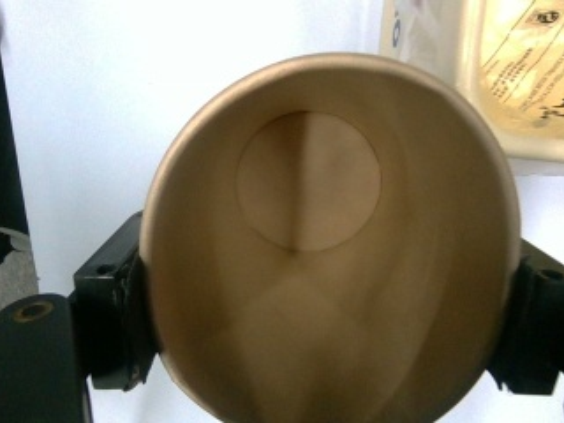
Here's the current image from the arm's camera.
I want to know how far the bin at x=545, y=80 is from the empty cup at x=318, y=177. (in inches) Tell me briefly.

Approximately 7.9 inches.

distance from camera to the spot at pixel x=117, y=18? (in inches) Answer in a sentence.

It's roughly 10.2 inches from the lens.

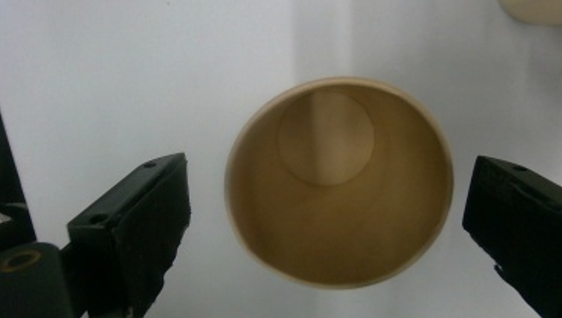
I want to know how far the empty cup at x=340, y=179 is from the spot at pixel x=255, y=255. (in inches) Tell me briefly.

Approximately 3.4 inches.

distance from camera to the spot at pixel x=555, y=43? (in inches) Answer in a sentence.

It's roughly 6.1 inches from the lens.

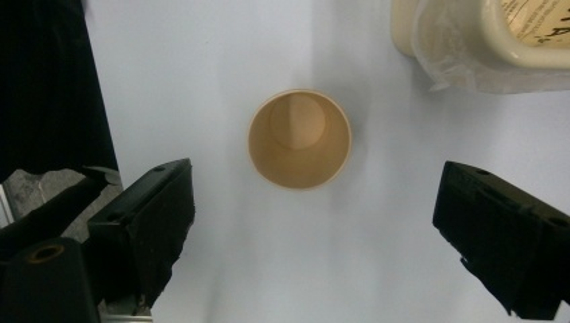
I want to know how far the cup at x=300, y=139 is from the spot at pixel x=230, y=302. (in inches) Tell me briefly.

Approximately 8.6 inches.

distance from camera to the spot at pixel x=223, y=308? (in inches) Answer in a sentence.

It's roughly 13.9 inches from the lens.

